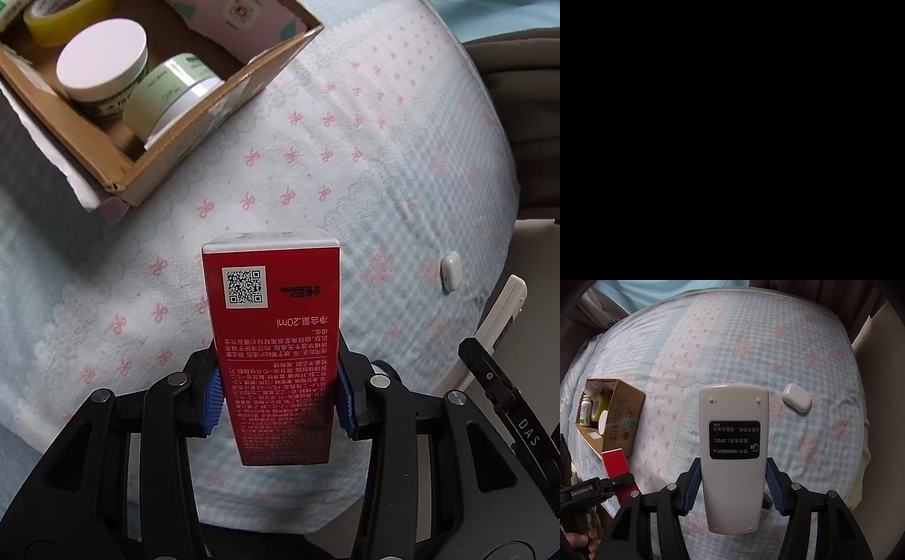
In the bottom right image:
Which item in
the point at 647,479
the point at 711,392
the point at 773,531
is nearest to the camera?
the point at 711,392

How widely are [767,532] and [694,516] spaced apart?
14.6 centimetres

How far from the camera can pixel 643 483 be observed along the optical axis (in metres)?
0.235

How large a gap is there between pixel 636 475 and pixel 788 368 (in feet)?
1.378

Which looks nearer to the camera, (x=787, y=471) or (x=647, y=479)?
(x=787, y=471)

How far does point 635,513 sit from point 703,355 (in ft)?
0.978

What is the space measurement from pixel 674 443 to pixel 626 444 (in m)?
0.135

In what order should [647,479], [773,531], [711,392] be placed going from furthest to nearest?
[647,479] > [773,531] > [711,392]

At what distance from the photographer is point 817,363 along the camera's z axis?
0.737 ft

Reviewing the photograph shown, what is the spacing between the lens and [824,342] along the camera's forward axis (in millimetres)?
229

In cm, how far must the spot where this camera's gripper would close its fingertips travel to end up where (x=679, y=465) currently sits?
15.0

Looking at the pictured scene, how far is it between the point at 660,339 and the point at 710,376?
0.796 feet

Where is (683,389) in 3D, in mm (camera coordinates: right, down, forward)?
(-102, -78, 255)

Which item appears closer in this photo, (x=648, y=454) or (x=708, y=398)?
(x=708, y=398)

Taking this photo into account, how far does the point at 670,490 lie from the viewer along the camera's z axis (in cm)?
6.8

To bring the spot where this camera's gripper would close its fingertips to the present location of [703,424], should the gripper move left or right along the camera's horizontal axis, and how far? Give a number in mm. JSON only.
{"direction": "left", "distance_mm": 22}

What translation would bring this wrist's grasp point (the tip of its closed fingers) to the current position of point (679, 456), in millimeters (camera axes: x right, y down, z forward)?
(-103, 22, 106)

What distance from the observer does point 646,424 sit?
257mm

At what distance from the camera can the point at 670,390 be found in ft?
0.849

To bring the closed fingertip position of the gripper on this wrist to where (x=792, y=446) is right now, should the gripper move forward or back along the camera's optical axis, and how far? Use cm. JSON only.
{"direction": "forward", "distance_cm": 8.0}

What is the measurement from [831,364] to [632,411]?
18.84 inches

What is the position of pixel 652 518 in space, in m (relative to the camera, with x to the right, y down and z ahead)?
(-0.194, 0.225, 0.217)

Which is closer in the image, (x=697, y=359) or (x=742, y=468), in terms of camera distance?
(x=742, y=468)

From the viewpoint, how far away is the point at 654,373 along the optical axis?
0.273 m

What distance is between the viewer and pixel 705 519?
20.6 centimetres

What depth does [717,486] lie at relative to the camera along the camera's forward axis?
9.9 centimetres

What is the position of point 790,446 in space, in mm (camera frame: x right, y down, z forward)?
(102, 34, 210)
